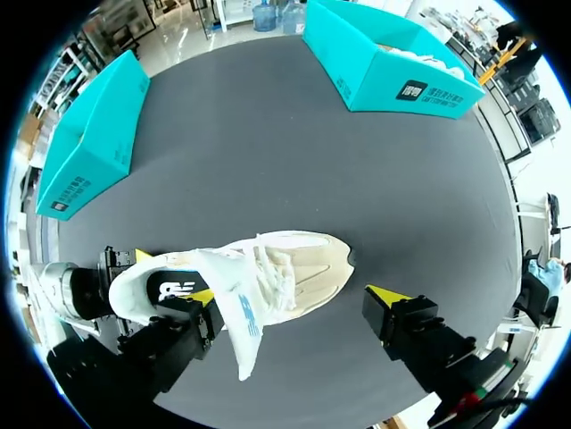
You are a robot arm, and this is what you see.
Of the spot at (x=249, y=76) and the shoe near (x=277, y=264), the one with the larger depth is the spot at (x=249, y=76).
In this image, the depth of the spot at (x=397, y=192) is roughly twenty-seven centimetres.
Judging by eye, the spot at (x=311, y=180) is twenty-six centimetres from the camera.
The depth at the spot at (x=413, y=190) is twenty-seven centimetres.
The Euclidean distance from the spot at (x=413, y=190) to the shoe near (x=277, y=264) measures twenty-five centimetres.
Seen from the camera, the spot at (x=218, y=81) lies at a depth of twenty-eight centimetres.
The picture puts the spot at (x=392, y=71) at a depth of eighteen centimetres.
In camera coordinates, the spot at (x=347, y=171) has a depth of twenty-seven centimetres.
